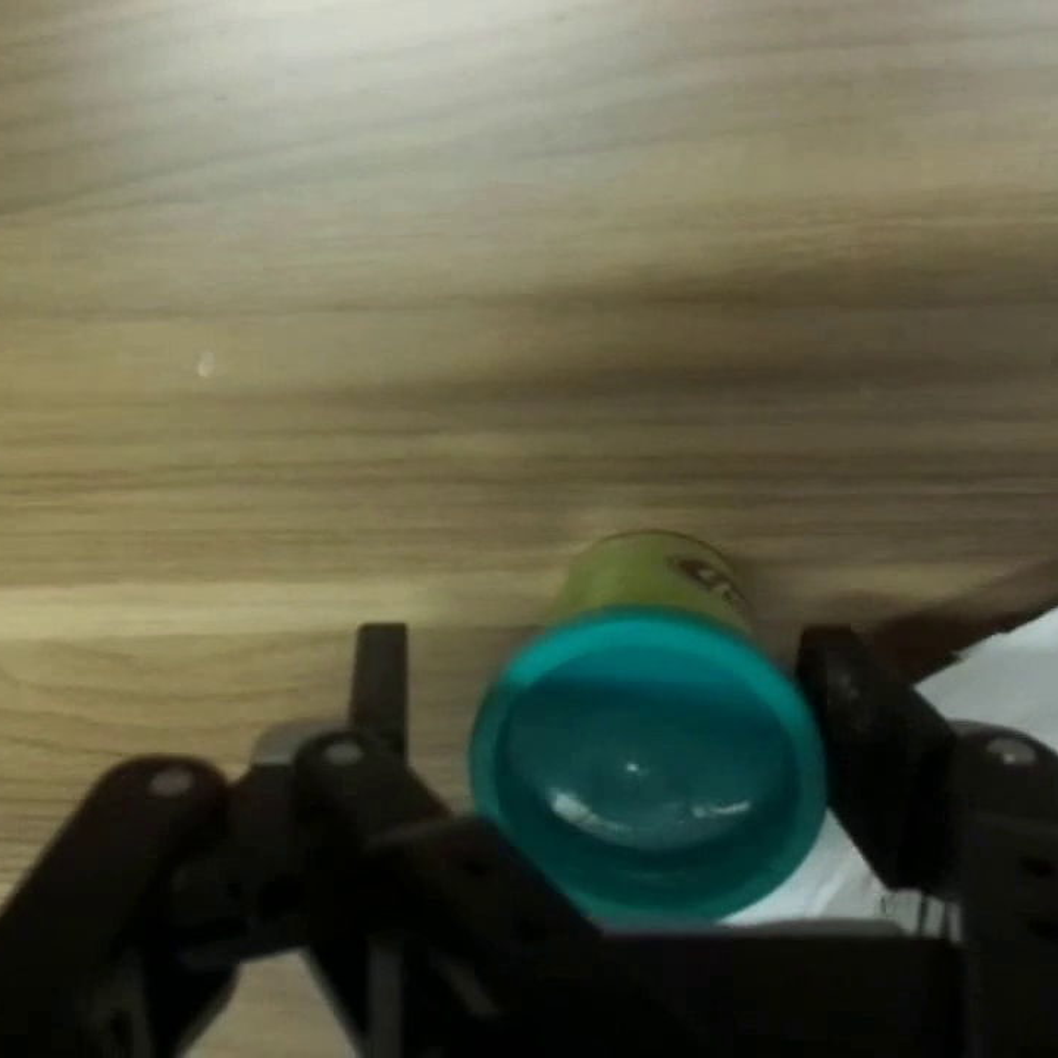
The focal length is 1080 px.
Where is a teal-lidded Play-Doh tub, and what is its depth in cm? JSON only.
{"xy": [648, 781], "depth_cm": 16.2}
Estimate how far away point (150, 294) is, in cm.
20.3
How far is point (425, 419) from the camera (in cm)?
20.1
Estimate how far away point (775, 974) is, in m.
0.091
